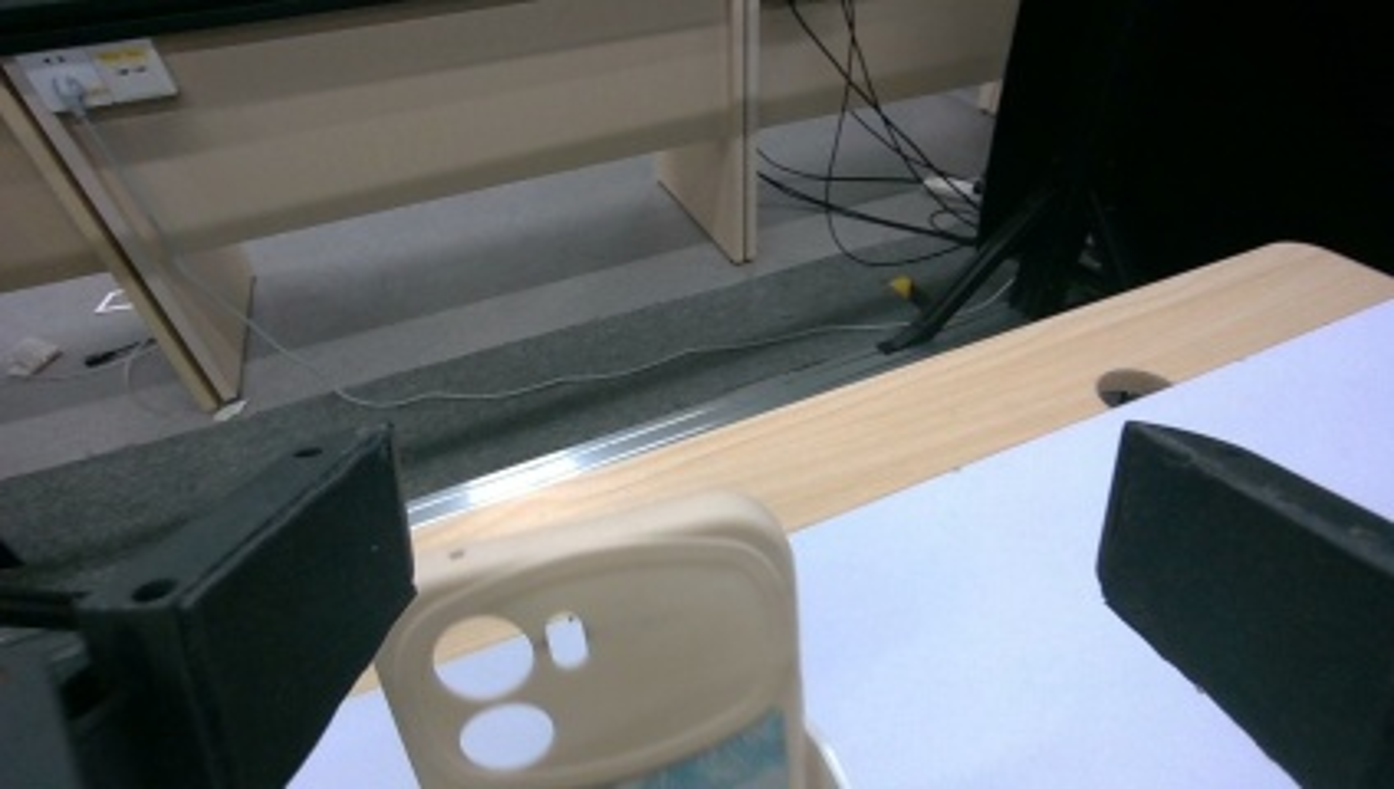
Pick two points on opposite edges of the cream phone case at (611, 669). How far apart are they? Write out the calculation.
Actual span ≈ 8.2 cm
Endpoints: (391, 711), (798, 635)
Apparent span = √((798 − 391)² + (711 − 635)²) = 414 px
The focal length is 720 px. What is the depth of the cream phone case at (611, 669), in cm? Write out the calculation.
Distance = focal length × actual span / apparent span = 720 × 8.2 / 414 = 14.3 cm
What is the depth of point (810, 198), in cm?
204.5
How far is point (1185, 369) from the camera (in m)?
0.440
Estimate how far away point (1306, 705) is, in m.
0.067
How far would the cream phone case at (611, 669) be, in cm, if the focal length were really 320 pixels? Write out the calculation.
Distance = focal length × actual span / apparent span = 320 × 8.2 / 414 = 6.3 cm
